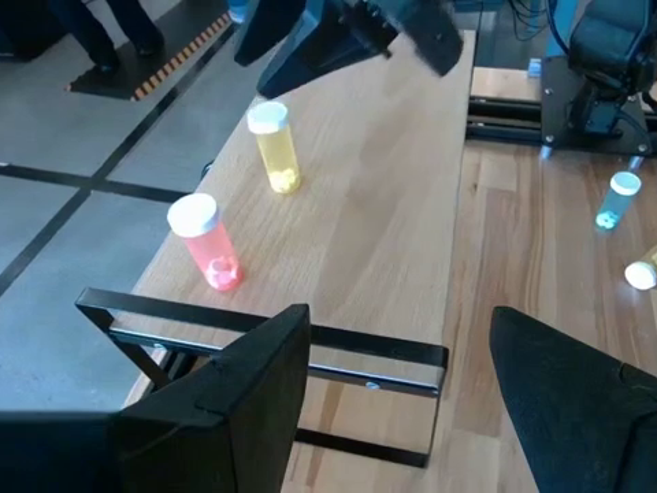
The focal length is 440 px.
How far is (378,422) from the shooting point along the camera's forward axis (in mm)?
363

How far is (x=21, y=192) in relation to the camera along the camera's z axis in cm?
195.2

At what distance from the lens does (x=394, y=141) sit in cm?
35.9

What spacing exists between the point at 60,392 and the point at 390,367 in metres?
1.405

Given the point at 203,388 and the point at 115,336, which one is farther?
the point at 115,336

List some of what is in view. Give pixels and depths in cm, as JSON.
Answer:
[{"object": "bottle", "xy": [274, 144], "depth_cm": 30.6}]

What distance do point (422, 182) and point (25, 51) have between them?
3232 mm

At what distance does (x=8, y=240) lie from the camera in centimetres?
177.2

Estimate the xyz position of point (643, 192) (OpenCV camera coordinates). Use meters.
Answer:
(0.366, -0.063, 0.479)

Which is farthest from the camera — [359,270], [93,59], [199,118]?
[93,59]

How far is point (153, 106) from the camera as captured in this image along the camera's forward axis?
7.489 feet

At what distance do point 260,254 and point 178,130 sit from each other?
1.994 meters

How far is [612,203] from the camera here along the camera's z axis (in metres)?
0.433

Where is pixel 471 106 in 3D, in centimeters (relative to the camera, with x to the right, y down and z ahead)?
(19.7, -19.2, 59.2)

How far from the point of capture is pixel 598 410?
0.063 metres

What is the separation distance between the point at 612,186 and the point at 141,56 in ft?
9.107

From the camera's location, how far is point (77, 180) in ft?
6.449

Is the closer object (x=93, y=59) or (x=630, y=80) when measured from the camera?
(x=630, y=80)
